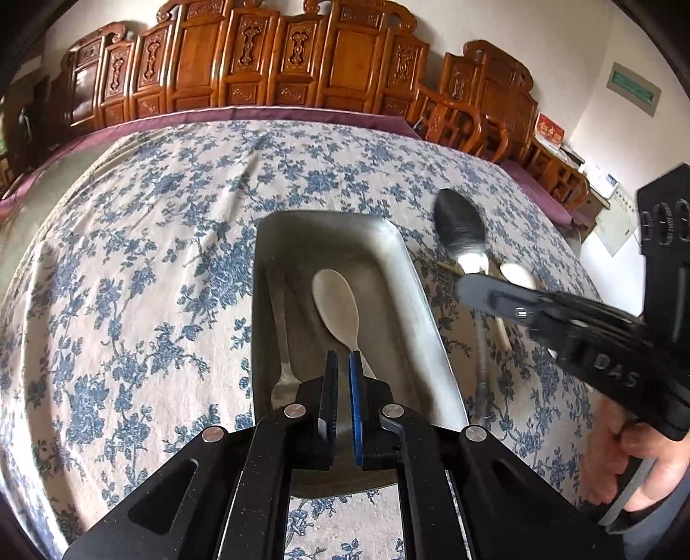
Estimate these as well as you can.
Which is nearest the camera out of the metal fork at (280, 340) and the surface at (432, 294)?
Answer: That would be the metal fork at (280, 340).
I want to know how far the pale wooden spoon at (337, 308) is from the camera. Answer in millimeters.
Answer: About 213 millimeters from the camera.
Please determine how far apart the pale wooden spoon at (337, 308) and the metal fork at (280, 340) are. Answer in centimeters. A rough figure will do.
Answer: Roughly 5 centimeters.
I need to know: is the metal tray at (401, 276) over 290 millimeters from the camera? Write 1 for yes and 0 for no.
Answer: 0
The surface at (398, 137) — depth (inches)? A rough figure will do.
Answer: Somewhere near 22 inches.
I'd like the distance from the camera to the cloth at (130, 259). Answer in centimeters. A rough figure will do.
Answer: Roughly 21 centimeters.
